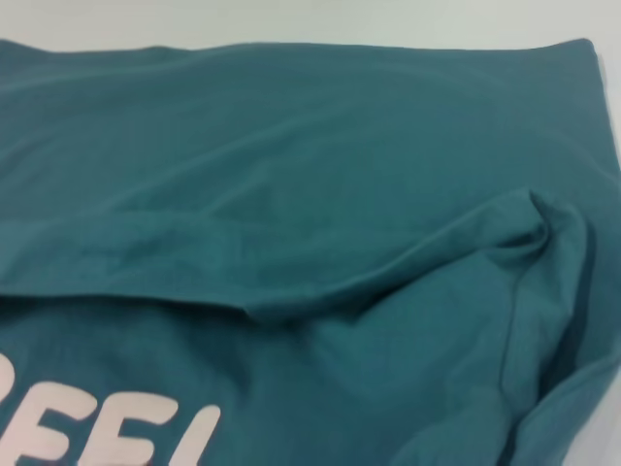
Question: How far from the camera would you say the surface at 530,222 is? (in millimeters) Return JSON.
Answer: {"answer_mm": 316}

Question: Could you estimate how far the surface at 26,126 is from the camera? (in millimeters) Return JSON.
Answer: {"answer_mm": 431}

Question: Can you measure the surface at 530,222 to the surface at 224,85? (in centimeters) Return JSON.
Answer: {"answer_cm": 25.3}

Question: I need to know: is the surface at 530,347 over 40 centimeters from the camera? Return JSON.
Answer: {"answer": false}

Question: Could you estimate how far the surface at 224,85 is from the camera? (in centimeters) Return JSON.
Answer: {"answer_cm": 45.1}

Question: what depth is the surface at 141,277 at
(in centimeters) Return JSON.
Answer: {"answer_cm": 31.8}

